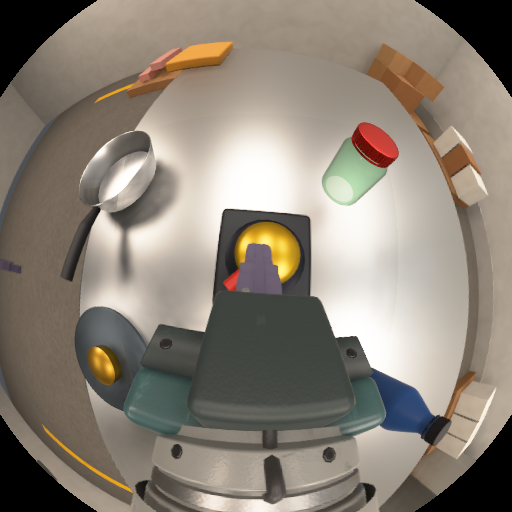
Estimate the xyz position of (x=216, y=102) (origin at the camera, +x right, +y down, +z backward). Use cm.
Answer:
(-9.8, -37.9, -32.8)

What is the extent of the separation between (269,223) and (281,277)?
0.212 feet

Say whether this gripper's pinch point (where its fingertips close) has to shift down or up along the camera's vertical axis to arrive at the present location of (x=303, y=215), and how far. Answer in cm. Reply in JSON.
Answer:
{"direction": "up", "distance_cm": 5.5}

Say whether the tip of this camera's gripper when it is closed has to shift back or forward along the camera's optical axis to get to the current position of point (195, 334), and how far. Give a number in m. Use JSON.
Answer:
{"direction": "back", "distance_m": 0.110}

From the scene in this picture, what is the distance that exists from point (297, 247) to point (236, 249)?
0.230 feet

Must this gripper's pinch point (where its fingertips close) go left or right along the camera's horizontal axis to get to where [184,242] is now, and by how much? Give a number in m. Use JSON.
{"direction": "left", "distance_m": 0.107}

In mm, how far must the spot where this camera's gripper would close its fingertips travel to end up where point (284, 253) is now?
43

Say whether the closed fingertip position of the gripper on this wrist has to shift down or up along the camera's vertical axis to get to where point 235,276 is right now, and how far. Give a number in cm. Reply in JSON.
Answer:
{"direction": "down", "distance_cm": 2.6}

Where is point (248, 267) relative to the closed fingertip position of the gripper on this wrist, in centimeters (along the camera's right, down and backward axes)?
(-0.7, 1.2, 4.5)

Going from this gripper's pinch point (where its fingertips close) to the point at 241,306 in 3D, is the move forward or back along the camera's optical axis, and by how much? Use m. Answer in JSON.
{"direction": "back", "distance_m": 0.124}

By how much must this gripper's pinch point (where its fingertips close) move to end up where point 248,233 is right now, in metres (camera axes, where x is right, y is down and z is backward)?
(-0.011, -0.021, -0.034)

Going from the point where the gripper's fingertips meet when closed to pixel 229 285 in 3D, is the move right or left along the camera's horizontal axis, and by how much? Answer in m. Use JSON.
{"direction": "left", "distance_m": 0.031}

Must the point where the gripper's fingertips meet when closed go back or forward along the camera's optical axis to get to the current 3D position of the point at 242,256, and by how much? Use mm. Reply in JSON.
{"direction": "forward", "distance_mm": 29}

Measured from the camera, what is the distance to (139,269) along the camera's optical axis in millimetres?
239

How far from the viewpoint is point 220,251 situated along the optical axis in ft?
0.766

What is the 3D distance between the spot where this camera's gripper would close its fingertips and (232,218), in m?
0.095

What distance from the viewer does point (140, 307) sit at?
0.746 ft

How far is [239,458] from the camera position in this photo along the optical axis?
0.059 feet

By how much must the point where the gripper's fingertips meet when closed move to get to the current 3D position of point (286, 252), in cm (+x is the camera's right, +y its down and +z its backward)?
(3.2, 0.0, -3.1)

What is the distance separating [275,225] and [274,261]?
4.3cm
